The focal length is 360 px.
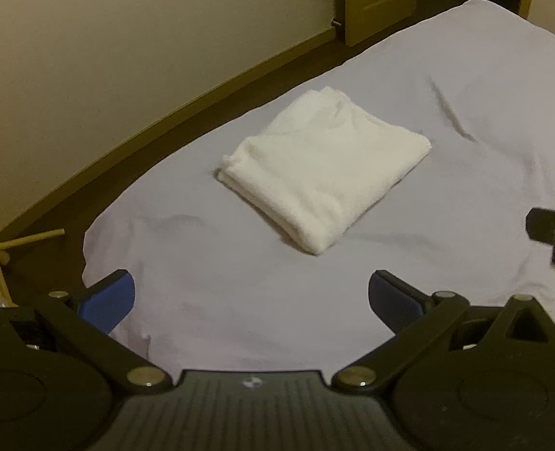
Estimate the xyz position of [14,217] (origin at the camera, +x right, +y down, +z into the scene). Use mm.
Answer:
(-1124, -7, 1241)

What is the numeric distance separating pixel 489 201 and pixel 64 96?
1.32m

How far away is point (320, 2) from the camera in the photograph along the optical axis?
1.47 metres

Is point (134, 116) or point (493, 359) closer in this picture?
point (493, 359)

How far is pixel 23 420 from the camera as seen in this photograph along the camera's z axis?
0.04 m

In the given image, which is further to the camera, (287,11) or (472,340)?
(287,11)

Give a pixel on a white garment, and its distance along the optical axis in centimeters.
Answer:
(324, 168), 58.4 centimeters

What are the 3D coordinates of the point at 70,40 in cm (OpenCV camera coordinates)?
(-69.2, -60.6, 93.6)

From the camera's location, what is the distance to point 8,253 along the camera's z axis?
1.25 metres

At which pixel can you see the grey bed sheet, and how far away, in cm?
(476, 129), 66.5 cm

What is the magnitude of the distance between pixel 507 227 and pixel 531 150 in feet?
0.75

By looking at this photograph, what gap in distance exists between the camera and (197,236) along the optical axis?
0.57m

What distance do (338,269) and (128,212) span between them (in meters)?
0.38

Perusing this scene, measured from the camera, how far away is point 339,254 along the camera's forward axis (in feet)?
1.79

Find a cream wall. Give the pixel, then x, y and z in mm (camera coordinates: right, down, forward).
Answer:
[66,23], at (-686, -643, 880)

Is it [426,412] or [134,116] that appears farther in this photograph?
[134,116]

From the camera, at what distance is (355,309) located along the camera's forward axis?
0.50 meters

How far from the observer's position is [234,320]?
50.3cm

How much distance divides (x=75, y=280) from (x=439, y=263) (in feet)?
3.98

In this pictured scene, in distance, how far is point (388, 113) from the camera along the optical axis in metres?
0.70
